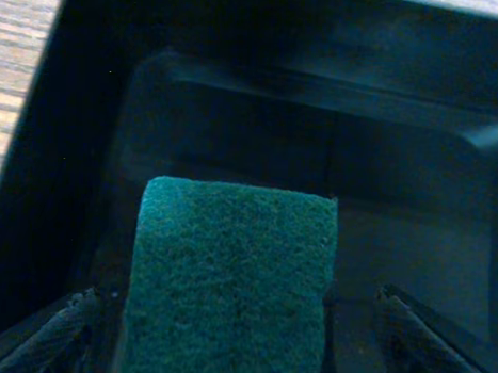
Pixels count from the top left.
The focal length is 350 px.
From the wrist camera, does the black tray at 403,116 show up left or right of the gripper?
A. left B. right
B.
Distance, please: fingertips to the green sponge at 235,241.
1.9 centimeters
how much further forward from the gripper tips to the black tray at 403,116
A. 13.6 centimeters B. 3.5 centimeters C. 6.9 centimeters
C.
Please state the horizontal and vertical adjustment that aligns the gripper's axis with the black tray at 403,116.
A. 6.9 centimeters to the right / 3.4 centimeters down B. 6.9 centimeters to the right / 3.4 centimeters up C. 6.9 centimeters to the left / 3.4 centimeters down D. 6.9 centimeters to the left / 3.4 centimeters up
B.
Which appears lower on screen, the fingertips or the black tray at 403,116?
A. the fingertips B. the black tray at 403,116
A.
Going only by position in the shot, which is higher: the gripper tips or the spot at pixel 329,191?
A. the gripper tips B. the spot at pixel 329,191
B.
